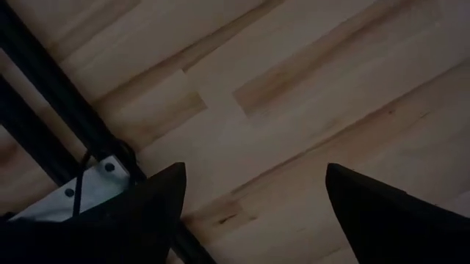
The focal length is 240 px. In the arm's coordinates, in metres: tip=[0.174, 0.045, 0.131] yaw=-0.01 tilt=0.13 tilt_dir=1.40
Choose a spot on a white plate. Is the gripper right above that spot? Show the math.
White plate: pixel (87, 184)
Where the gripper would land: (243, 122)
Gap right in the picture ≈ -0.163 m
Gap up in the picture ≈ -0.063 m
Picture right, in the arm's axes = (cos(yaw), sin(yaw)) = (cos(-0.01), sin(-0.01)) = (1.000, -0.010)
Picture up, in the arm's axes = (-sin(yaw), cos(yaw)) = (0.010, 1.000)
Move = gap right × picture right + gap up × picture up = -0.163 × (1.000, -0.010) + (-0.063) × (0.010, 1.000) = (-0.164, -0.061) m
Target = tip + move = (0.174, 0.045) + (-0.164, -0.061) = (0.010, -0.016) m
Length of the move = √((-0.164)² + (-0.061)²) = 0.175 m
Lined up (within 0.02 m)? 0.175 ≥ 0.02, so no
